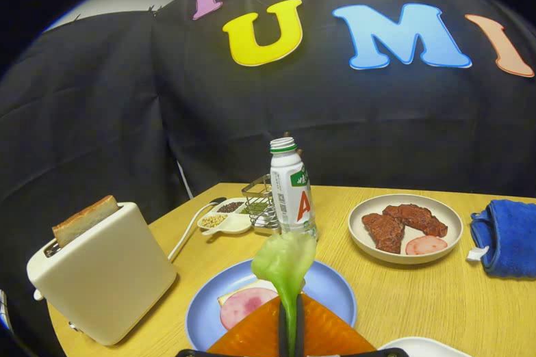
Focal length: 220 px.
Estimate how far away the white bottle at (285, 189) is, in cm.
34.7
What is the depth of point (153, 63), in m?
0.719
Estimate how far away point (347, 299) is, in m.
0.236
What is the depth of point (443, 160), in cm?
49.9
